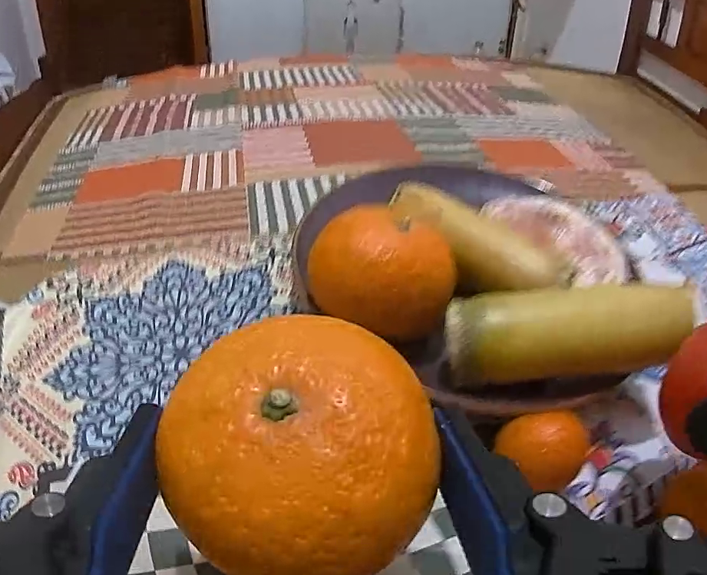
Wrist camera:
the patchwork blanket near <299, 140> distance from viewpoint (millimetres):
774
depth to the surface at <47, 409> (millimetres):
181
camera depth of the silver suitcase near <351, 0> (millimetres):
1448
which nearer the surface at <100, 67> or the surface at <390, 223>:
surface at <390, 223>
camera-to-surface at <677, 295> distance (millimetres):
164
